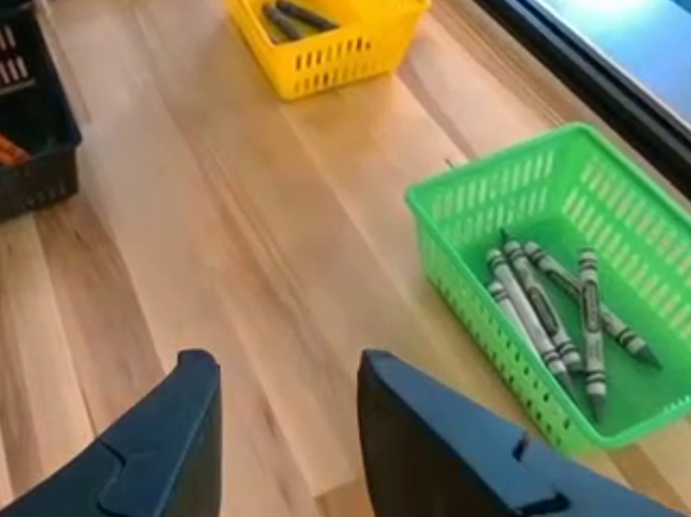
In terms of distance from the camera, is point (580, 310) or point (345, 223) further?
point (345, 223)

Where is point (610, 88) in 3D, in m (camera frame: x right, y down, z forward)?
(0.166, -0.109, 0.476)

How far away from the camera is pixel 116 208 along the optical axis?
1.377 feet

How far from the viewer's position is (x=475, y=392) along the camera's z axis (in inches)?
14.13

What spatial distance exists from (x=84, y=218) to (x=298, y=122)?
0.156 metres

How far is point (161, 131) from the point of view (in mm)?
462

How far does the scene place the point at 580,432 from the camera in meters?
0.302

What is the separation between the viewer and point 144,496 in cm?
6.0

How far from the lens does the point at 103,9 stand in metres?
0.544

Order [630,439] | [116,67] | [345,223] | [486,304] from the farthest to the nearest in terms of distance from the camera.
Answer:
[116,67], [345,223], [486,304], [630,439]

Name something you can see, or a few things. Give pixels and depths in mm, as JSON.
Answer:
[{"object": "green bin", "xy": [606, 304], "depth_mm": 387}]

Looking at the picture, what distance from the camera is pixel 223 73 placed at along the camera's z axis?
0.499 m

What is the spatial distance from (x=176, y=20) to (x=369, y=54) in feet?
0.559

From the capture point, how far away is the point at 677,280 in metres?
0.367

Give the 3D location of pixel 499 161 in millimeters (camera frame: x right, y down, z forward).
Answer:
(78, -51, 377)

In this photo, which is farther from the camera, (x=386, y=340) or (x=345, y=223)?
(x=345, y=223)

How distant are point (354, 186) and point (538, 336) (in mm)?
142

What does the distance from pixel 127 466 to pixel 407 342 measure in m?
0.314
